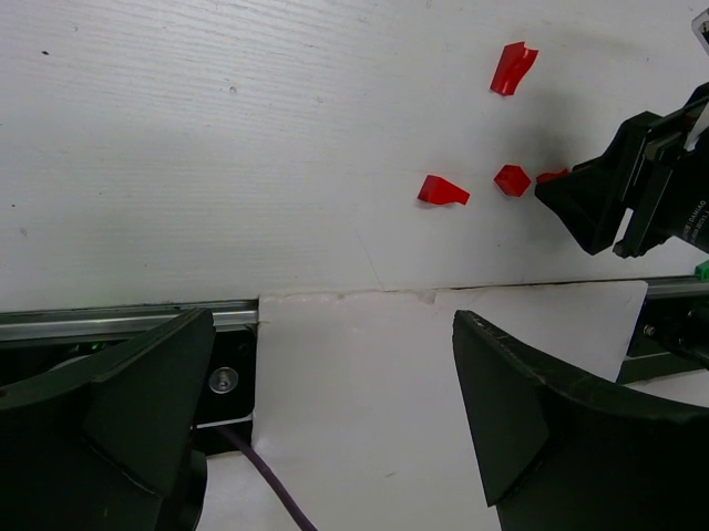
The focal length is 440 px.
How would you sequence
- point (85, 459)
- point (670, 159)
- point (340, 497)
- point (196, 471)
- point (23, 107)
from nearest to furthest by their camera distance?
point (85, 459) → point (196, 471) → point (23, 107) → point (670, 159) → point (340, 497)

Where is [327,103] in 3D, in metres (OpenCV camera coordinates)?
(-0.012, -0.107, 0.279)

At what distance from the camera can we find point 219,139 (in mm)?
262

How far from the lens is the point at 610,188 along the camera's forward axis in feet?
0.900

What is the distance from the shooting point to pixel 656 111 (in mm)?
393

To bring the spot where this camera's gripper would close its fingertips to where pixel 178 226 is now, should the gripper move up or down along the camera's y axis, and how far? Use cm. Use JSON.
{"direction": "up", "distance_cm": 4.4}

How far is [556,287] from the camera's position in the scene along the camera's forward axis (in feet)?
1.332

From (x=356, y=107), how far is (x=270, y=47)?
0.065 m

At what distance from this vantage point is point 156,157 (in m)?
0.251

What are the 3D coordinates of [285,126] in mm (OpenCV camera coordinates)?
(-38, -90, 274)

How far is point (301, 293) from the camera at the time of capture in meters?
0.312

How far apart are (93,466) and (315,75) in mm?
249

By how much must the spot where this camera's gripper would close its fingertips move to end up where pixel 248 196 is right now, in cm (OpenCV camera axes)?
(-5.7, -6.4, 12.8)

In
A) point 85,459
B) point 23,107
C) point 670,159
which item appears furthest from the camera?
point 670,159

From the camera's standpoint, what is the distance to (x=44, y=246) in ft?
0.797

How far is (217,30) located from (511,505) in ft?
0.864

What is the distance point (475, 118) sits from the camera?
1.063 feet

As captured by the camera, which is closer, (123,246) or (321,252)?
(123,246)

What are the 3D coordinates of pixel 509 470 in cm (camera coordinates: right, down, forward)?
(3.7, 4.5, 9.7)

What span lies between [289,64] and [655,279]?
44.4cm

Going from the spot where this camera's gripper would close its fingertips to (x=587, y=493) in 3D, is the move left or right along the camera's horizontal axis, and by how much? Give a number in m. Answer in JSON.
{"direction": "right", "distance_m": 0.042}

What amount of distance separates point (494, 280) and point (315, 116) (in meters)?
0.209

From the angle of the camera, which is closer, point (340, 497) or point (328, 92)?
point (328, 92)

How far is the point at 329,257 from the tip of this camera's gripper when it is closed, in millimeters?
165

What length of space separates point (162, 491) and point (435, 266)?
0.273m

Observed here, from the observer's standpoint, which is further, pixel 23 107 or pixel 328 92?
pixel 328 92

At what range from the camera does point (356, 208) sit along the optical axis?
30.9 centimetres
